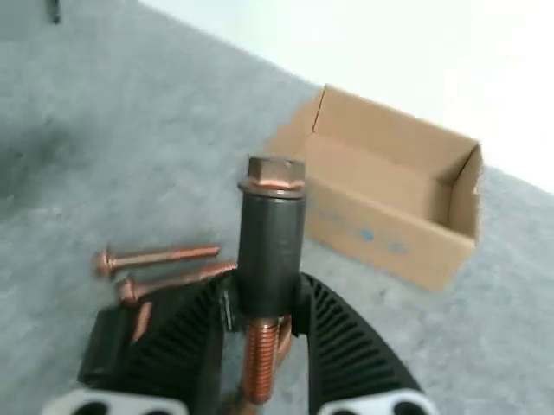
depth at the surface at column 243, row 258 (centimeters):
11.0
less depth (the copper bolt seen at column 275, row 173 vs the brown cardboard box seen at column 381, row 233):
copper bolt
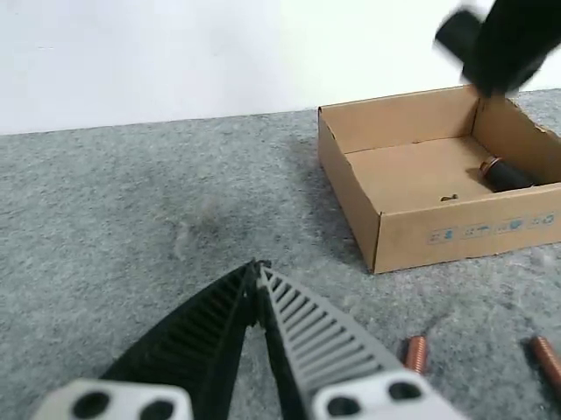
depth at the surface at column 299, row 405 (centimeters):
7.5
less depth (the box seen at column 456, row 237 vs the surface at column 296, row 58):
box seen at column 456, row 237
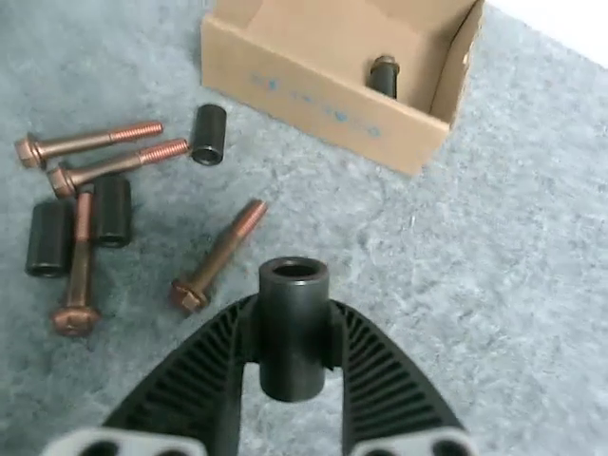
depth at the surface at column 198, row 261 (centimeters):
22.5
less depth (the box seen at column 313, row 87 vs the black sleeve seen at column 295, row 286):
black sleeve
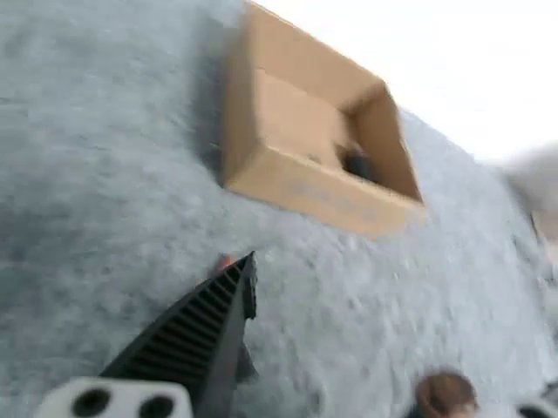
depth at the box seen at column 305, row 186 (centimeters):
26.3
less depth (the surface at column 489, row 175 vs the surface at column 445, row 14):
surface at column 445, row 14
